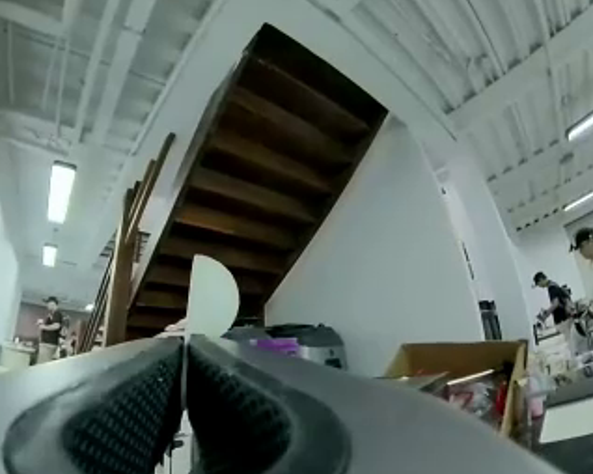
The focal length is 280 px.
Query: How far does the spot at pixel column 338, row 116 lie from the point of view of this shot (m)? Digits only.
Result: 1.98
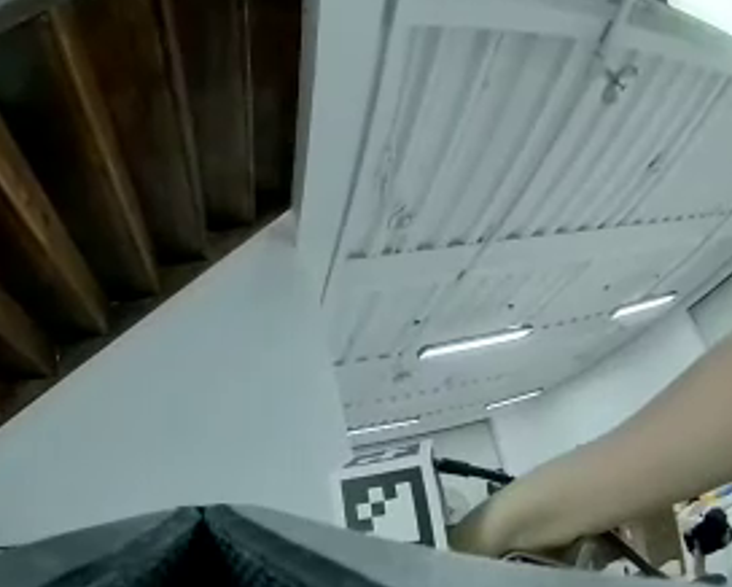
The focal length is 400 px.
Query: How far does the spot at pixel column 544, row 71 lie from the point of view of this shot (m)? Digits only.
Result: 1.95
